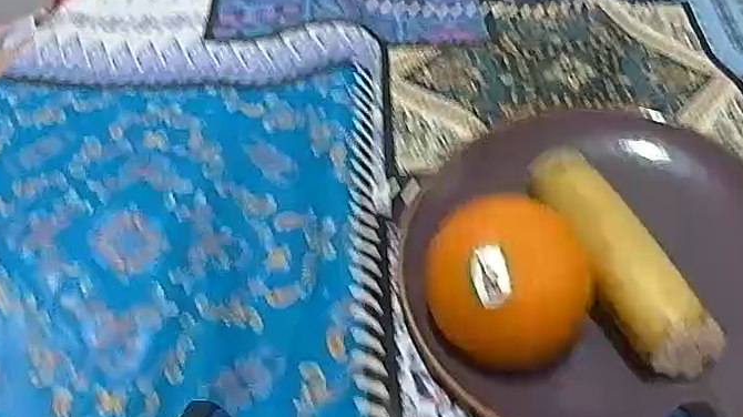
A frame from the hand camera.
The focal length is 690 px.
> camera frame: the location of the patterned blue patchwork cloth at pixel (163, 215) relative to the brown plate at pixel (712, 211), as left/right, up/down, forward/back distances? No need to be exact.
Left by 27cm; down by 0cm; back by 2cm
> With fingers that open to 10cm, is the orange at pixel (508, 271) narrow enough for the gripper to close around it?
Yes
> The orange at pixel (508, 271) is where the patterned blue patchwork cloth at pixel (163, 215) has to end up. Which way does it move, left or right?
Right
